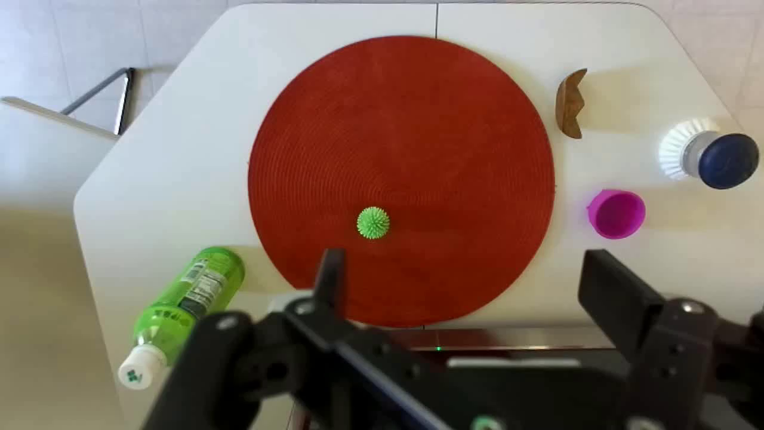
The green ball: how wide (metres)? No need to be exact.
Approx. 0.04 meters
